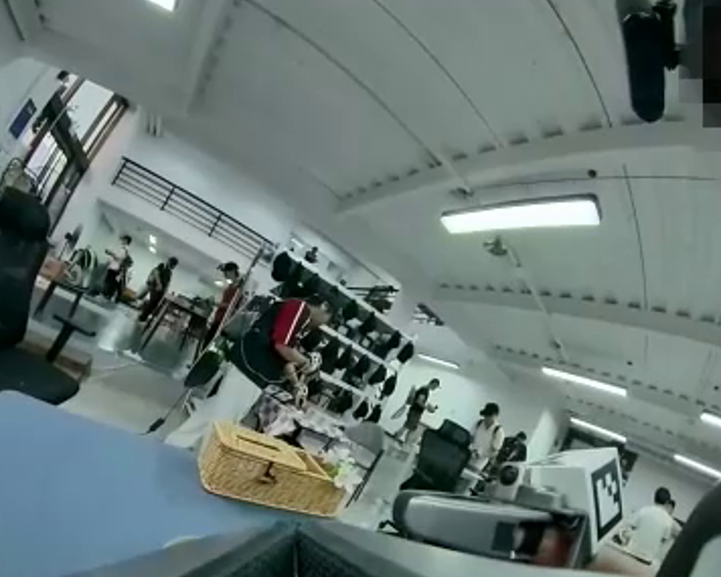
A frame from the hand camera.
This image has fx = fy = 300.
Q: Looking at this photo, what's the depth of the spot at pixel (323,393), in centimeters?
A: around 308.8 cm
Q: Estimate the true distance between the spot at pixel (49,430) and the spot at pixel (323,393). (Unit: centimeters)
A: around 294.3 cm
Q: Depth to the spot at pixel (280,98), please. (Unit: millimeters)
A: around 2558 mm
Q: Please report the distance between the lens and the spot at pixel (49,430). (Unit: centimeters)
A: around 29.1 cm
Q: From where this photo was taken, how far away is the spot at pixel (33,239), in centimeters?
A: around 97.7 cm
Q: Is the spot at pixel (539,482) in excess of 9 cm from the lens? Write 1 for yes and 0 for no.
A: 1
